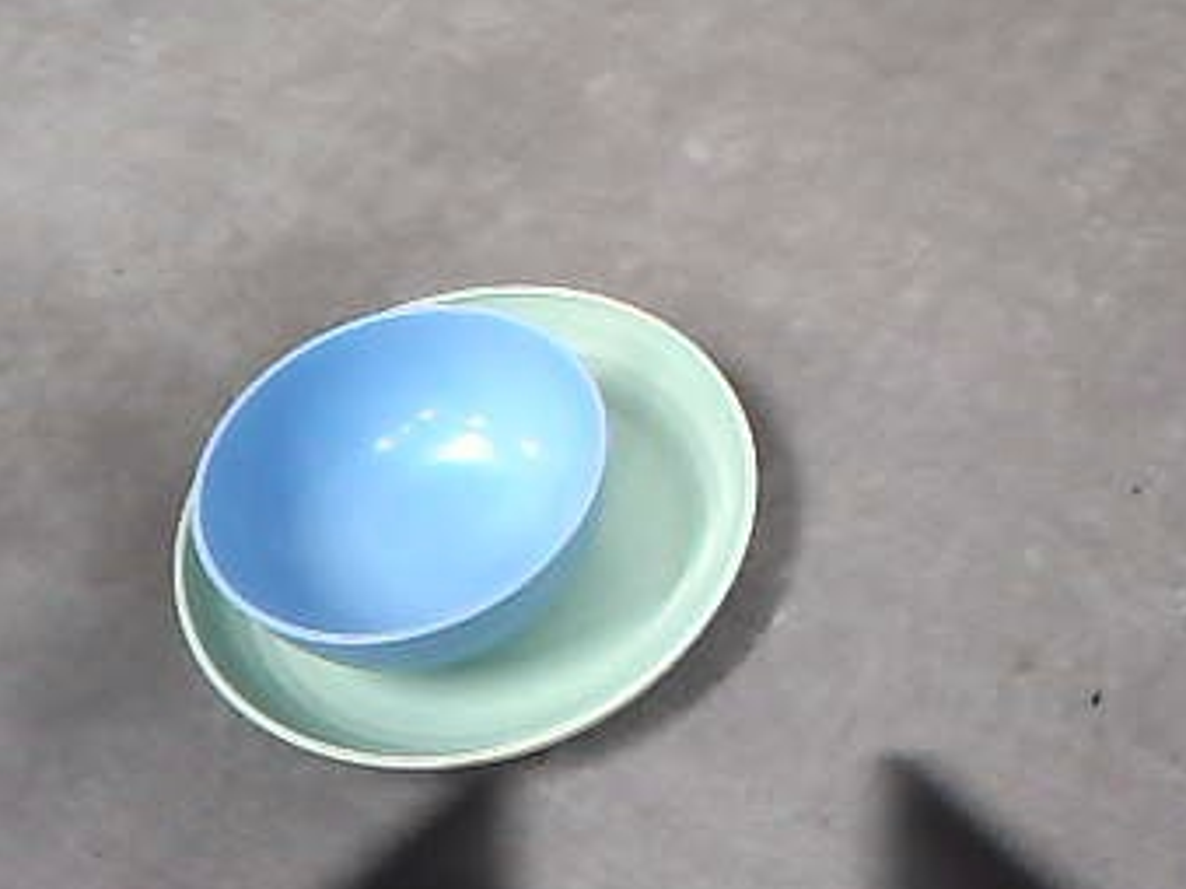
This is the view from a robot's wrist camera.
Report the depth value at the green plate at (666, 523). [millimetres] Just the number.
540

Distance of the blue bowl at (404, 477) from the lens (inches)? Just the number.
21.9

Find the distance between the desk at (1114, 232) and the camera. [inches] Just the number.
23.9

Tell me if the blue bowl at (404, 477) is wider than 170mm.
no

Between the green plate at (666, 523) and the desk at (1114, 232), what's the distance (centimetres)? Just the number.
21.4

